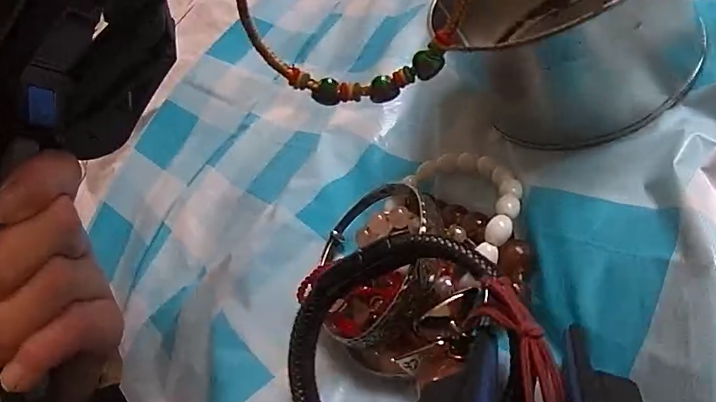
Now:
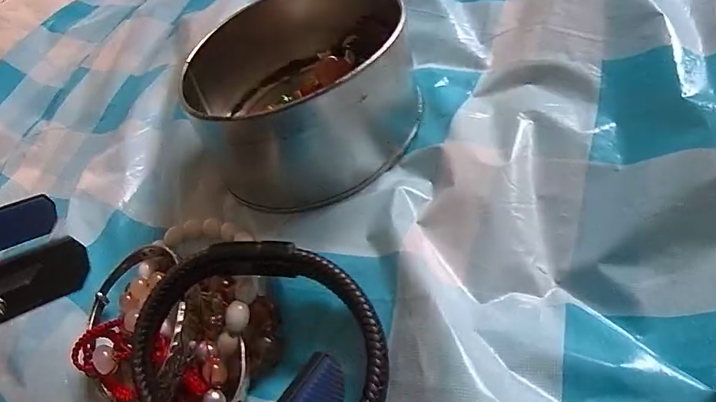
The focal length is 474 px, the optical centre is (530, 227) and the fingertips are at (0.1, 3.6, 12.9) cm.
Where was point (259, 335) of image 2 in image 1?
[508, 282]
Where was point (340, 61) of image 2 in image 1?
out of view
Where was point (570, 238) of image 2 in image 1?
out of view
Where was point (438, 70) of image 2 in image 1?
out of view
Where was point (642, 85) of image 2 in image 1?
out of view
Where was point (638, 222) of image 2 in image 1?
out of view
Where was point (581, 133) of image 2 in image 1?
out of view
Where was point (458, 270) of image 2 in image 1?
out of view
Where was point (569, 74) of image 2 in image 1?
out of view
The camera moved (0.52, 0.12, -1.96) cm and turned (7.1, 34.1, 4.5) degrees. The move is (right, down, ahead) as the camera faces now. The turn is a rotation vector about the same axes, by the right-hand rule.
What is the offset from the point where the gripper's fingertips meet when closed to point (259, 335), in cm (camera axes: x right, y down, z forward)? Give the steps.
Match in image 1: (508, 282)
Lens distortion: too large to triangulate
Estimated depth ≈ 12.7 cm
Right of the camera ≈ -8.4 cm
Down from the camera ≈ 3.4 cm
From the fingertips = (right, down, depth) − fingertips = (-8.4, 3.4, 12.7) − (0.1, 3.6, 12.9) = (-8.5, -0.2, -0.2) cm
Between the fingers? no
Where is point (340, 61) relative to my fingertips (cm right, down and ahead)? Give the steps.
Match in image 1: out of view, so can't triangulate
Estimated depth ≈ 18.8 cm
Right of the camera ≈ -8.4 cm
Down from the camera ≈ -7.3 cm
From the fingertips = (right, down, depth) − fingertips = (-8.4, -7.3, 18.8) − (0.1, 3.6, 12.9) = (-8.5, -10.9, 5.9) cm
Between the fingers? no
